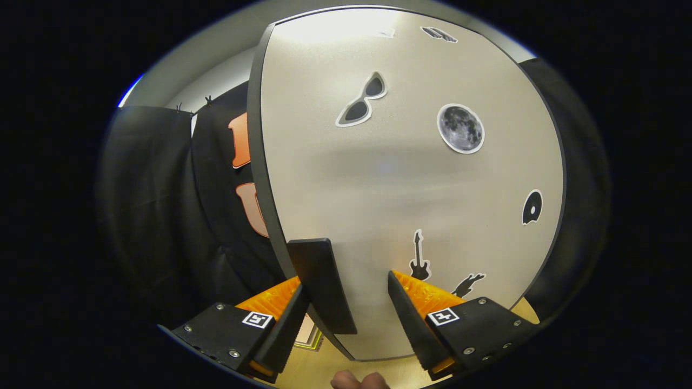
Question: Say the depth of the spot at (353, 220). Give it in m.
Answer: Around 0.130m.

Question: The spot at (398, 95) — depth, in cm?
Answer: Around 10.7cm.

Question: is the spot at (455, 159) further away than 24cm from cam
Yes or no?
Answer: No.

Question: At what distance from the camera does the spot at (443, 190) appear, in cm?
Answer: Around 12.0cm.

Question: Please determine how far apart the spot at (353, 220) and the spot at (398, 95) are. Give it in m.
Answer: Around 0.115m.

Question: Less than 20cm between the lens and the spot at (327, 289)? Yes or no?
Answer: Yes.

